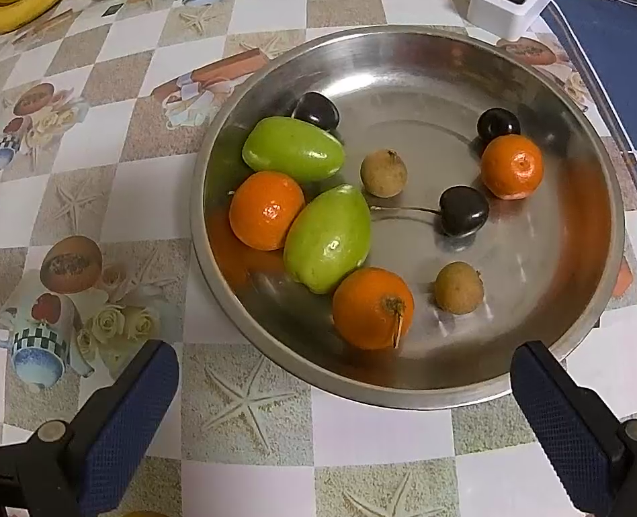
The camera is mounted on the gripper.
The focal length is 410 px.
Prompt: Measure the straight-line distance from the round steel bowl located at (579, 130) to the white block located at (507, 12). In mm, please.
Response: 130mm.

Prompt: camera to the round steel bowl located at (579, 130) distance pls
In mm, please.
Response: 204mm.

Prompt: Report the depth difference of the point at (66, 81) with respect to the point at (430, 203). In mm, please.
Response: 80mm.

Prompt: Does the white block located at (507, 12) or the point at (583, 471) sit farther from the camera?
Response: The white block located at (507, 12).

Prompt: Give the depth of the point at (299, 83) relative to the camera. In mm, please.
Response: 249mm.

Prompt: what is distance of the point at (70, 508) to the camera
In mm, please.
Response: 50mm.

